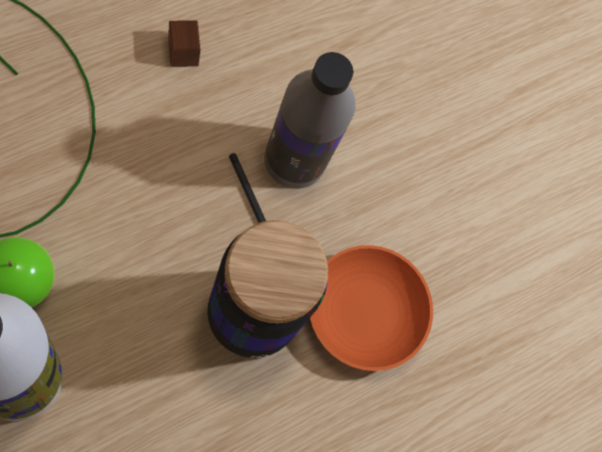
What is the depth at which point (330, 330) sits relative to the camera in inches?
31.15

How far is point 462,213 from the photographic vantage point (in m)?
0.857

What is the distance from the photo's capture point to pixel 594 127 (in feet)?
2.994

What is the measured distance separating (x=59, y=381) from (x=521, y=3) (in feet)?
1.972

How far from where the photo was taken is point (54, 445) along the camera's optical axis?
0.732m

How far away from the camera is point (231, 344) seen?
2.449 ft

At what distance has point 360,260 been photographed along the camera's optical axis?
810 mm

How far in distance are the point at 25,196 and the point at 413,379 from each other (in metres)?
0.378

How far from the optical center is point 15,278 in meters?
0.713

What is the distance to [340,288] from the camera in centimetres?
80.8

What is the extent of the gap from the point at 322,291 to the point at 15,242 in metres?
0.258

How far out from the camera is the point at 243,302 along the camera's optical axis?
2.102 feet

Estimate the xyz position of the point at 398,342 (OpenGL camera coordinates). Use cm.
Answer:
(8.7, -10.4, -79.8)

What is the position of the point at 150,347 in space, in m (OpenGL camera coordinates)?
(-0.129, -0.104, -0.768)

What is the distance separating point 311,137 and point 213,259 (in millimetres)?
154

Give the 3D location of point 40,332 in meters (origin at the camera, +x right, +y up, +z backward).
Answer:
(-0.174, -0.071, -0.605)

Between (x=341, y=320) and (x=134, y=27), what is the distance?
1.116 ft

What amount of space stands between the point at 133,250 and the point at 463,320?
1.005ft
